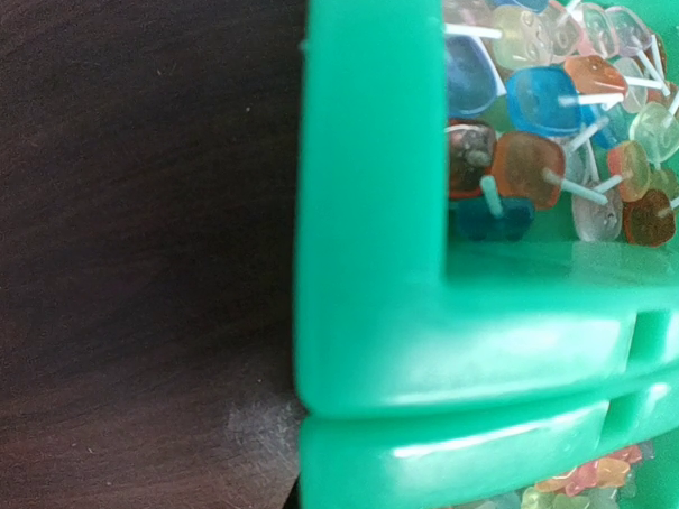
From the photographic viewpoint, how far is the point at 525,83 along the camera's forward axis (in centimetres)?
9.5

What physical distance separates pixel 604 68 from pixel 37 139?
233mm

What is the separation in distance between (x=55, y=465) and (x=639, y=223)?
0.937 ft

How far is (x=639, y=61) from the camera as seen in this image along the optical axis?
102mm

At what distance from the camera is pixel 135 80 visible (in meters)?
0.14

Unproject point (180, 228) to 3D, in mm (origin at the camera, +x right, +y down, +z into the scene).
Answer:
(-65, -11, 145)

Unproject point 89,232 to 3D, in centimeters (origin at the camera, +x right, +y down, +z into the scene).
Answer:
(-10.7, -1.0, 13.7)

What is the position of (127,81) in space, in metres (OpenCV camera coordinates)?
(-0.093, -0.077, 0.137)

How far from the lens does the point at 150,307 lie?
0.473 ft

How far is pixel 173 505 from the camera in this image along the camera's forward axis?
0.15 metres

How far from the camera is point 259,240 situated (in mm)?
152

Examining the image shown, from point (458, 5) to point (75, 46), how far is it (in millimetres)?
165

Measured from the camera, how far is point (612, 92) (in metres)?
0.10

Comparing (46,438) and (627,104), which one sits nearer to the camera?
(627,104)

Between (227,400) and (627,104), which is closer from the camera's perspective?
(627,104)

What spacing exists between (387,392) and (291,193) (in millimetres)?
118

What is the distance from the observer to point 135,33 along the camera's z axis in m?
0.14

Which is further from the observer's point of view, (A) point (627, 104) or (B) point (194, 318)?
(B) point (194, 318)

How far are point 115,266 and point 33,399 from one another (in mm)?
86

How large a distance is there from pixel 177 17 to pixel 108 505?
0.24m

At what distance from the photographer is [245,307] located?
152 millimetres
